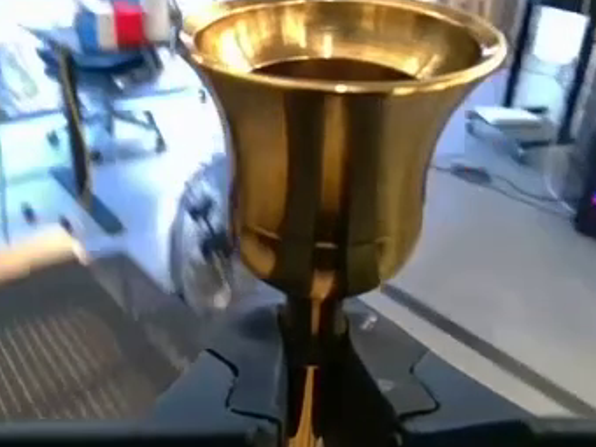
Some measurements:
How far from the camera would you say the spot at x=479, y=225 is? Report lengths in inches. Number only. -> 105.6
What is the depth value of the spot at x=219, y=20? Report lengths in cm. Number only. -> 8.8
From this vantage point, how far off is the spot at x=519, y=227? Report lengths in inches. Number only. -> 105.9
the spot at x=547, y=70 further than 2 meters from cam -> Yes
